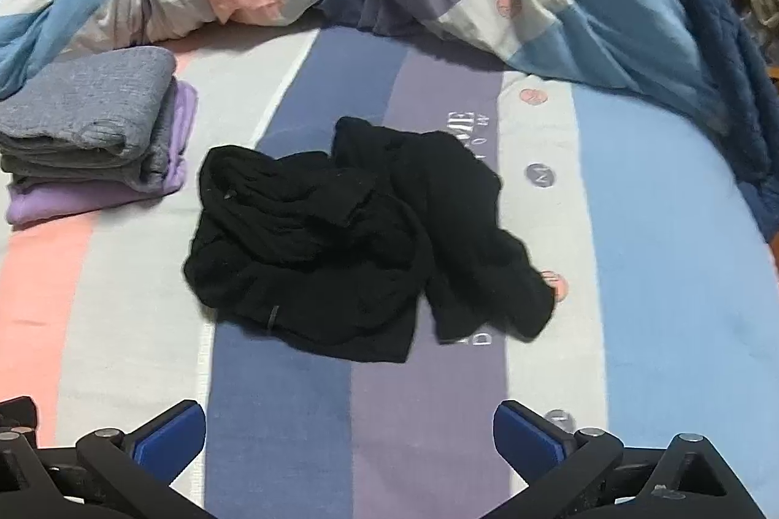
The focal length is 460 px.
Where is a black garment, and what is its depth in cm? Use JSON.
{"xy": [485, 279], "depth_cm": 44.7}
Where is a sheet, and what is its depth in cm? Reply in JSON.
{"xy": [669, 332], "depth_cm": 49.9}
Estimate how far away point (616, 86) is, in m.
0.620
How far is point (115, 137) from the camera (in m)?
0.438
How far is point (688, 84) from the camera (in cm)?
56.8
